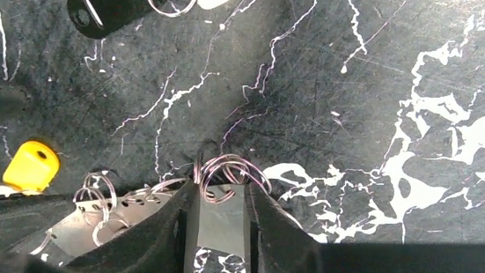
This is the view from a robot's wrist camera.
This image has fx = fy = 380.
<question>gripper to the yellow tag near (29, 173): go left or go right?</question>
<answer>left</answer>
<question>Along the approach direction, how far is the black tag near (107, 1) past the fingertips? Roughly is fine.</question>
<answer>55 mm</answer>
<question>Give the along-axis distance from the fingertip plane to the yellow tag near (29, 173). Roughly is fine.</question>
<answer>39 mm</answer>
<question>With respect to the gripper, is the black tag near (107, 1) located on the left or on the right?</question>
<answer>left</answer>
